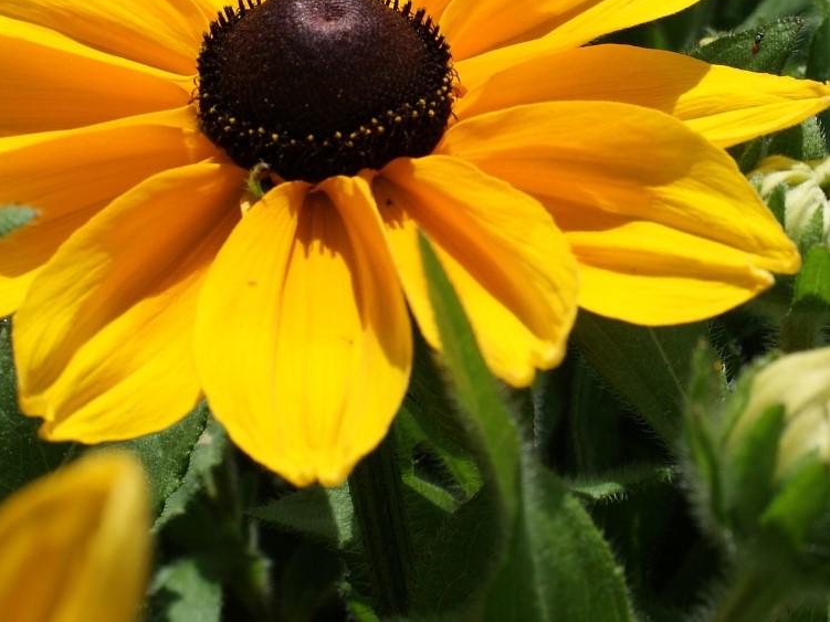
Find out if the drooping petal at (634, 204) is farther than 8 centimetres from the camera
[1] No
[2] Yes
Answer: 2
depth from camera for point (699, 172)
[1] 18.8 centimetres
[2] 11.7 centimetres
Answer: 1
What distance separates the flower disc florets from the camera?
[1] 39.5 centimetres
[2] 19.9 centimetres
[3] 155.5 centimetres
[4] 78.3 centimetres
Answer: 2
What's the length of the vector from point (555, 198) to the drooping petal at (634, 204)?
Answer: 0.8 centimetres
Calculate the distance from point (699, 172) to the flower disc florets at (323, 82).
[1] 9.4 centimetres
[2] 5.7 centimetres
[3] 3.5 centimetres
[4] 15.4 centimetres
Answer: 3
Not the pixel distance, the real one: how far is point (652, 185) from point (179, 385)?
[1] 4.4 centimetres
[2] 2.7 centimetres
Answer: 1
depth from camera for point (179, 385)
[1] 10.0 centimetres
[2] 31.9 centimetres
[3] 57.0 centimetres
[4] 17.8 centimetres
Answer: 4
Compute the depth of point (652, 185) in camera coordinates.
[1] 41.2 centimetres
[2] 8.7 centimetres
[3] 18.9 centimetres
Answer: 3
